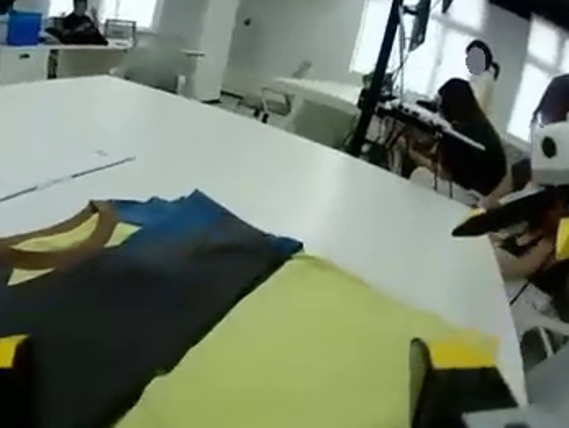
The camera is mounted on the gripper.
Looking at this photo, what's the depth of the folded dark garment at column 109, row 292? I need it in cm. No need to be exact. Approx. 22 centimetres.
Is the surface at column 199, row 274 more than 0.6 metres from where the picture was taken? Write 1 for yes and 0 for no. 0
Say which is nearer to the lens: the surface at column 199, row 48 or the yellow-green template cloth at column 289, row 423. The yellow-green template cloth at column 289, row 423.
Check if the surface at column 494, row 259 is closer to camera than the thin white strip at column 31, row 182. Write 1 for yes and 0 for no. 0
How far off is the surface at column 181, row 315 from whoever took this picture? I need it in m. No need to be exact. Approx. 0.23 metres.
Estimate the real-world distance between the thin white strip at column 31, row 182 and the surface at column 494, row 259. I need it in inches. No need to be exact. Approx. 27 inches.
